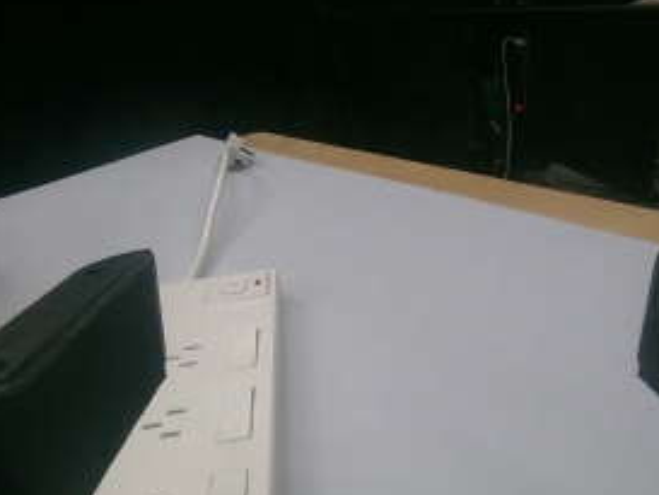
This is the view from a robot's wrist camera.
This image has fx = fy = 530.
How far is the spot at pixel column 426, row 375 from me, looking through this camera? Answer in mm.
271
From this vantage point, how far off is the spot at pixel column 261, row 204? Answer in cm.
50
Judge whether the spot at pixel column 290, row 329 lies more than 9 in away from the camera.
Yes
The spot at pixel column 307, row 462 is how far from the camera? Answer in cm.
23
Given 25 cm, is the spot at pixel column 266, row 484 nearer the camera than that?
Yes
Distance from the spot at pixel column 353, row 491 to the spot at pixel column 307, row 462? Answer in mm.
25
